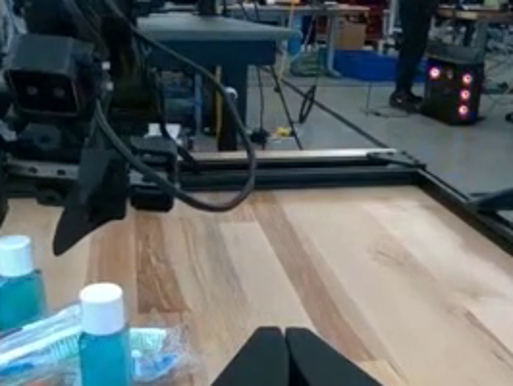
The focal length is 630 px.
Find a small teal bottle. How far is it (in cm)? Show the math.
Position in the image: (105, 359)
Edge pixels: (82, 366), (132, 363)
Span in the image = sqrt((132 - 82)**2 + (366 - 363)**2) = 50 px
Real span ~ 2.7 cm
Distance from the camera = focal length * real span / span in the image = 630 * 2.7 / 50 = 34.0 cm
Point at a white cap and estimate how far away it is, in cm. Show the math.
Position in the image: (101, 298)
Edge pixels: (102, 284), (102, 334)
Span in the image = 334 - 284 = 50 px
Real span ~ 2.6 cm
Distance from the camera = focal length * real span / span in the image = 630 * 2.6 / 50 = 32.8 cm
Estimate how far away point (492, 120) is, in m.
5.411
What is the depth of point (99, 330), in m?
0.328
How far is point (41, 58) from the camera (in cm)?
40.9
